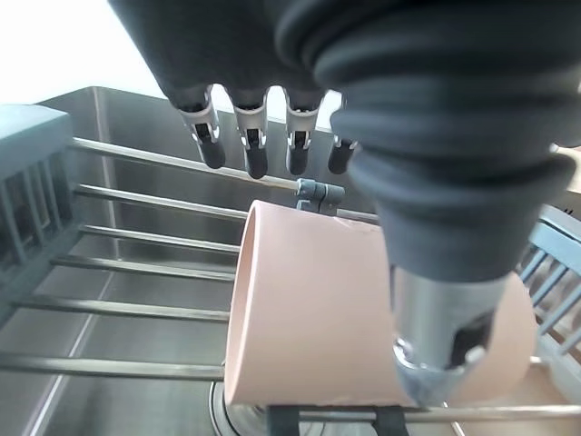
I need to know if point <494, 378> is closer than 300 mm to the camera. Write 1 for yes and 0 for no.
1
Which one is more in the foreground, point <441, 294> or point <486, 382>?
point <441, 294>
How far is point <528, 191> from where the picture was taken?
49 mm
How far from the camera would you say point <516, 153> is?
47 mm
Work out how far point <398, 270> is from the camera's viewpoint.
67 mm
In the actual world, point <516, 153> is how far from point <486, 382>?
124 mm
